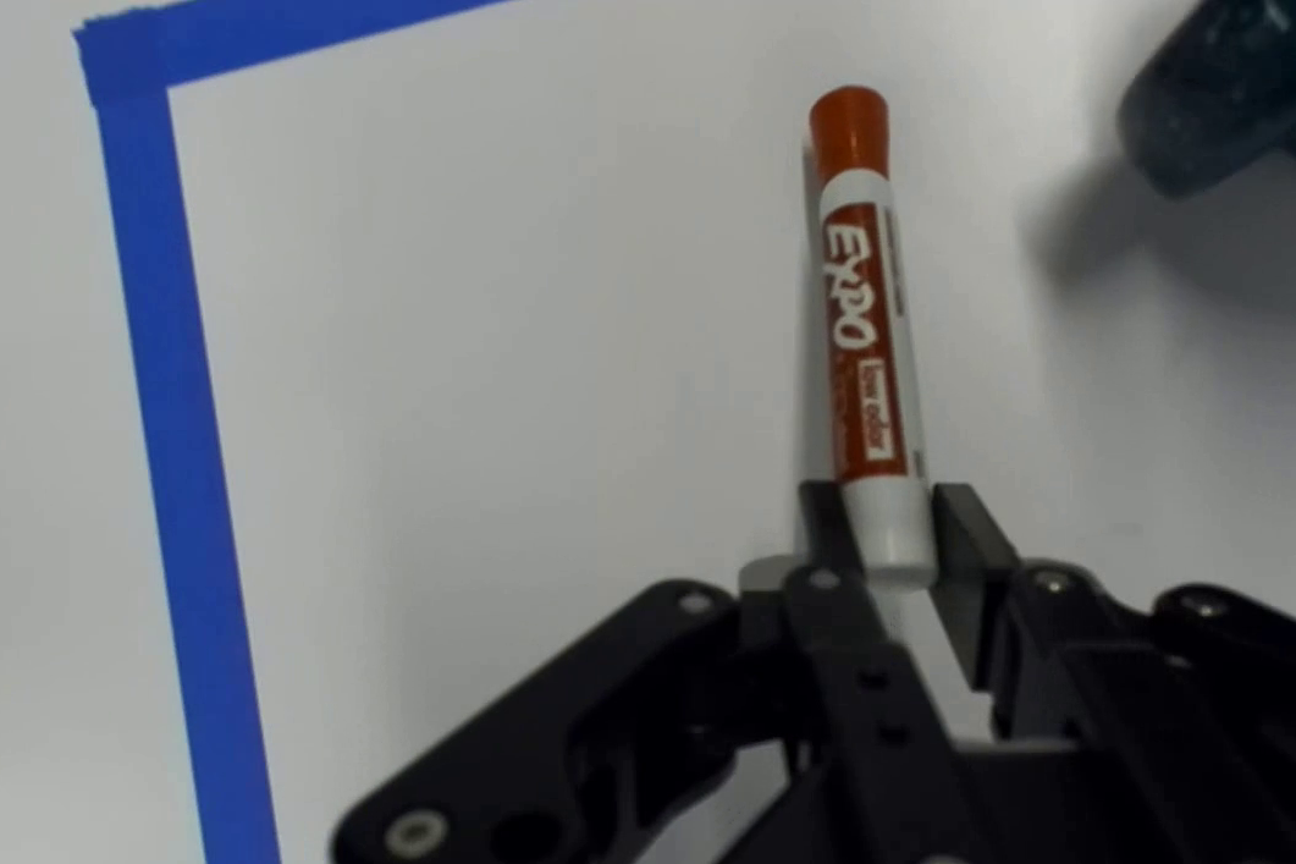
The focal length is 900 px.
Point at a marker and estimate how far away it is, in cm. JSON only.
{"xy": [880, 450], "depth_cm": 17.4}
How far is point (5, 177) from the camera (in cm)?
27.0
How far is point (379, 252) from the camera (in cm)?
24.8
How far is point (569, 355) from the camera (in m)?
0.24
